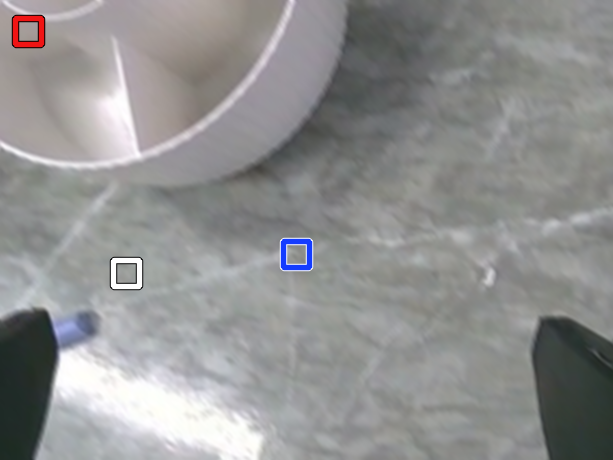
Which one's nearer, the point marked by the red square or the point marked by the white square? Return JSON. {"value": "point marked by the red square"}
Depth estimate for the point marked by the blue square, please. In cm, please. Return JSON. {"value_cm": 36.3}
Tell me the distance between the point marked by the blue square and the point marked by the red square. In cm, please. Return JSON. {"value_cm": 13.8}
